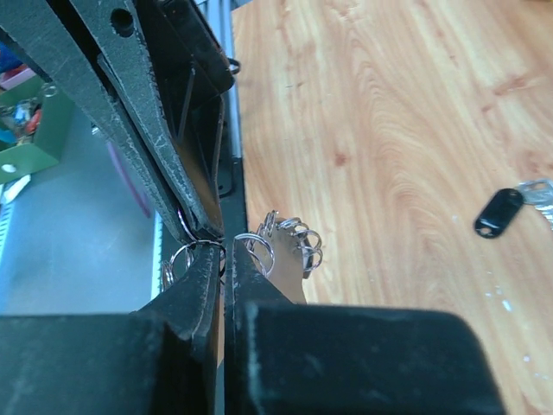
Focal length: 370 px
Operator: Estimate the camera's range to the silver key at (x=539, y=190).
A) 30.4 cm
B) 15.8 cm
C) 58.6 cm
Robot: A) 30.4 cm
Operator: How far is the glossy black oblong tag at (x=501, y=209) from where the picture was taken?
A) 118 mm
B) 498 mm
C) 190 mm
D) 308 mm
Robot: D) 308 mm
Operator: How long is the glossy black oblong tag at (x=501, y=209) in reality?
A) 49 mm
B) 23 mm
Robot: A) 49 mm
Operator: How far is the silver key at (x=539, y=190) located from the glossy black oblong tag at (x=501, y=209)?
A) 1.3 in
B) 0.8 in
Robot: A) 1.3 in
